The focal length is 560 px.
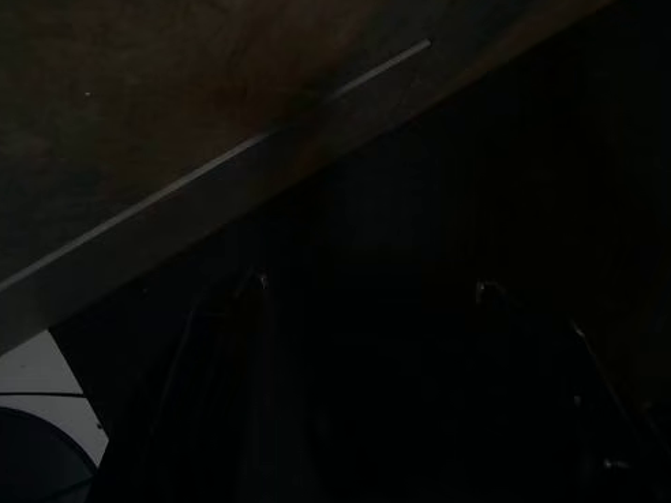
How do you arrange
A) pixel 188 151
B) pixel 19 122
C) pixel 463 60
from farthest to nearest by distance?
pixel 463 60
pixel 188 151
pixel 19 122

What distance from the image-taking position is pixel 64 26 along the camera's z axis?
15.4 centimetres

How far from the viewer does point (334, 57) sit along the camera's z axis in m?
0.306

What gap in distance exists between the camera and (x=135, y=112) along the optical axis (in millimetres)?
232

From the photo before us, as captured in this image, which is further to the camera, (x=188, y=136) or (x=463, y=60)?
(x=463, y=60)

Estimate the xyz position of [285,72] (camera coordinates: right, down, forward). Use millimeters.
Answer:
(-27, -96, 287)

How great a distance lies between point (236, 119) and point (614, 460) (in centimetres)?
28.0

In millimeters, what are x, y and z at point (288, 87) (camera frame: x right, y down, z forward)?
(-28, -96, 314)

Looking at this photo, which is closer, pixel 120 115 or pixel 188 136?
pixel 120 115

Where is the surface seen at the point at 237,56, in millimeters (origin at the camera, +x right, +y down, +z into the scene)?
(-43, -86, 236)

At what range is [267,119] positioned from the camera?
0.349m

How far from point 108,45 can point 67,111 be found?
0.125 feet

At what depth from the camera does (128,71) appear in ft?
0.650

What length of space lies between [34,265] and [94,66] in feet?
0.740

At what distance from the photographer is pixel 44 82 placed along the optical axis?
17.4 centimetres

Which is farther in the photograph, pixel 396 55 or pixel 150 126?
pixel 396 55

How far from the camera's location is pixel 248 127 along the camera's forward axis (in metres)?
0.340

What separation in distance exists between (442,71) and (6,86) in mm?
427

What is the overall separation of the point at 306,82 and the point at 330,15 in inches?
2.85

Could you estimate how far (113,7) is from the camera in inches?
6.24

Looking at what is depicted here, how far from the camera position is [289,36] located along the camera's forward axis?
0.246 m

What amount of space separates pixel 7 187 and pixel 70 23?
0.106 meters

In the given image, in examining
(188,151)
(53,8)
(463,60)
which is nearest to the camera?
(53,8)
